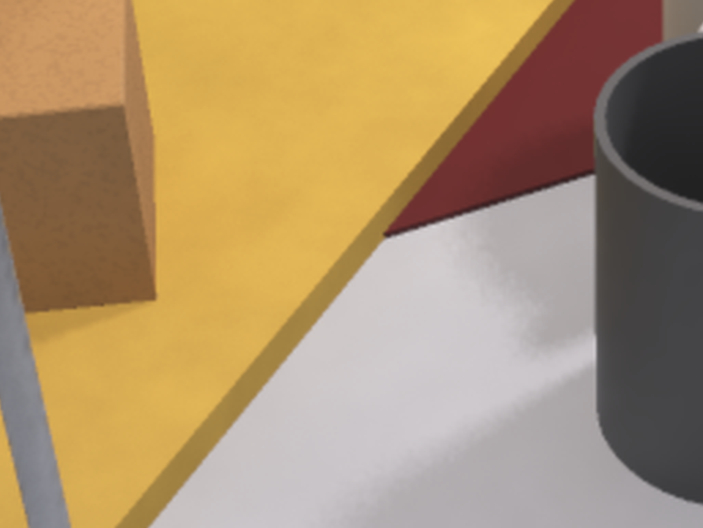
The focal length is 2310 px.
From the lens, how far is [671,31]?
754mm

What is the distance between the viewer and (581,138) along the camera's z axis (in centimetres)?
81.1

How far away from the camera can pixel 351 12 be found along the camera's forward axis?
857mm

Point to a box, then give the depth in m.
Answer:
(67, 124), 0.695 m

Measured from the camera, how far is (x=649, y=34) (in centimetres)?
85.3

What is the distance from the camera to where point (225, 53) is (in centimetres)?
84.3
